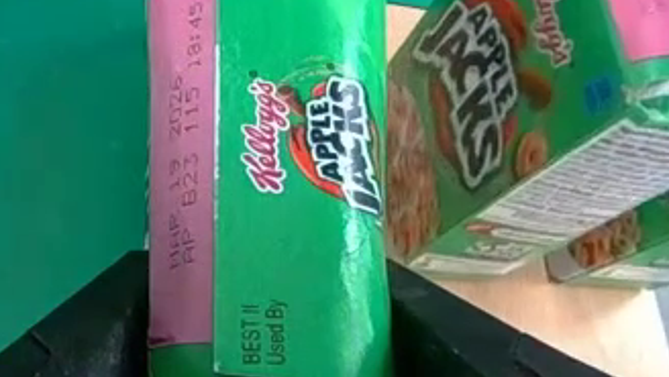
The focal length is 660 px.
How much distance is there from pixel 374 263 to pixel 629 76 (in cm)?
8.0

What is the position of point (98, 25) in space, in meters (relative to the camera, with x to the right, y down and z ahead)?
(-0.106, -0.074, 0.286)

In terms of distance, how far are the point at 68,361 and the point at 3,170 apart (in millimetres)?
207

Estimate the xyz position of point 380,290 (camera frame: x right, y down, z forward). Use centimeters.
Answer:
(0.5, 1.3, 8.5)

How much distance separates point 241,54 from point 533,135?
9.4cm

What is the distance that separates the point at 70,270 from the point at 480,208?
0.15 meters

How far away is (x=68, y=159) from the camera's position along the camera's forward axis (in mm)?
255

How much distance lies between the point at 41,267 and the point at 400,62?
148 millimetres

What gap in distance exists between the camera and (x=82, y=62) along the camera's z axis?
275 mm

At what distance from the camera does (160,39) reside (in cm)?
9.2

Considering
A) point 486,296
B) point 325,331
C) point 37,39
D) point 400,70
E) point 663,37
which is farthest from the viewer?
point 37,39

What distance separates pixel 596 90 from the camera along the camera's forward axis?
0.14m

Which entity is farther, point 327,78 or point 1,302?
point 1,302

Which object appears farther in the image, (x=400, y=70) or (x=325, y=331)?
(x=400, y=70)

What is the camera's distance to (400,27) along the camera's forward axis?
0.948 feet

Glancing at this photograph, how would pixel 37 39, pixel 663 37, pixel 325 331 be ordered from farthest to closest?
pixel 37 39
pixel 663 37
pixel 325 331

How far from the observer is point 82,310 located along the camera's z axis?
0.08 meters

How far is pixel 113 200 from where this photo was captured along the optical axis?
255 mm

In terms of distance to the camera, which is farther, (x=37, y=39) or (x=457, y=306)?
(x=37, y=39)

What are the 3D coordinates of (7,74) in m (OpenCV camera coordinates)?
(-0.137, -0.048, 0.260)

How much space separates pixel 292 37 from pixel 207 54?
1.2 centimetres

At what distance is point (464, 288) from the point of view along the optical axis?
248 mm

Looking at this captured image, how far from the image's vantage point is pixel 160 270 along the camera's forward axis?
82mm
